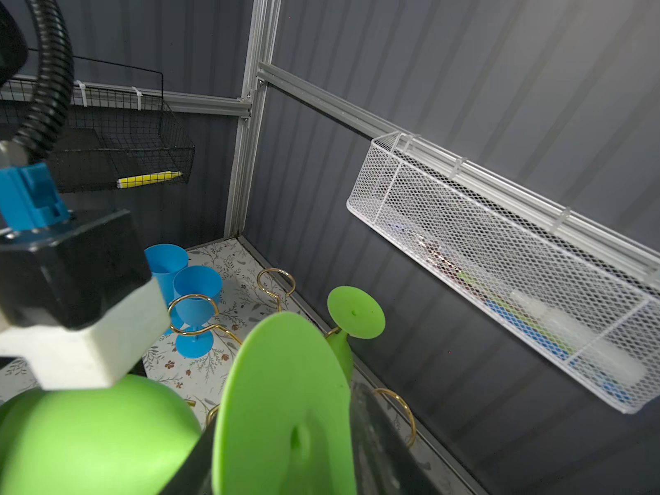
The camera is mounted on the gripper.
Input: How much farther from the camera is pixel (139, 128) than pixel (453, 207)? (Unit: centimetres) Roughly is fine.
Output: 17
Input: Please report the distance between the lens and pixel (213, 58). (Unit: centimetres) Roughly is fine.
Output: 59
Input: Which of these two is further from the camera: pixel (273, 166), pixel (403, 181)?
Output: pixel (273, 166)
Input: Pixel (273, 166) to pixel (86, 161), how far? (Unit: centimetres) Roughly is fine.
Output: 42
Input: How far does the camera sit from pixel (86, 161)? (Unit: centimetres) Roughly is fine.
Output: 42
